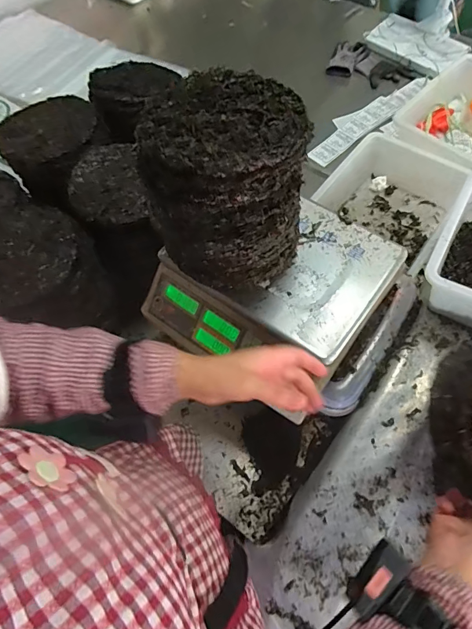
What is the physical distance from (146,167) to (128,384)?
25.2 centimetres

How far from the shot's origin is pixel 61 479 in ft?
0.973

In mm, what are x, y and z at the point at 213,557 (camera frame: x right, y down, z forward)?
(-22, 269, 446)

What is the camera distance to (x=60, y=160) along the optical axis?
0.822 metres

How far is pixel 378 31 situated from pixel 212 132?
3.936 ft

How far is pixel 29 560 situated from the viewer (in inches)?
9.49

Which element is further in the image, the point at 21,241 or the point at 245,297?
the point at 21,241

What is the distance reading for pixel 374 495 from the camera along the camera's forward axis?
544mm

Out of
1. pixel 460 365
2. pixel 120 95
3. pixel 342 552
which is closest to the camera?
pixel 460 365

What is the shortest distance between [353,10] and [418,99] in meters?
0.915

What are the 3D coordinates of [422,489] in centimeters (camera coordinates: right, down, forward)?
(26.5, 24.7, 53.7)

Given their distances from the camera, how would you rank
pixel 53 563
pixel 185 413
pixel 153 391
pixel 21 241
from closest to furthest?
pixel 53 563, pixel 153 391, pixel 21 241, pixel 185 413

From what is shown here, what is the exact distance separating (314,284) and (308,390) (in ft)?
0.601

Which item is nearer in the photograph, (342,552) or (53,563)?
(53,563)

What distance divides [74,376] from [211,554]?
244mm

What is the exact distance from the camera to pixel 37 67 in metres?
1.446

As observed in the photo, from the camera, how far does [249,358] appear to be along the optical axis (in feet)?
1.408

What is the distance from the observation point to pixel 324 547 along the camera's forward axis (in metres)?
0.528

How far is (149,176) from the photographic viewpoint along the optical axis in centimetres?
49.1

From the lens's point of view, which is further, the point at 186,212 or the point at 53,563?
the point at 186,212

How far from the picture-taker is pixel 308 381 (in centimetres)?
46.8

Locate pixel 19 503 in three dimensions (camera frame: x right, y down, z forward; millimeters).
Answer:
(-131, 116, 261)

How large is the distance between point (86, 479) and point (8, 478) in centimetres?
5.9
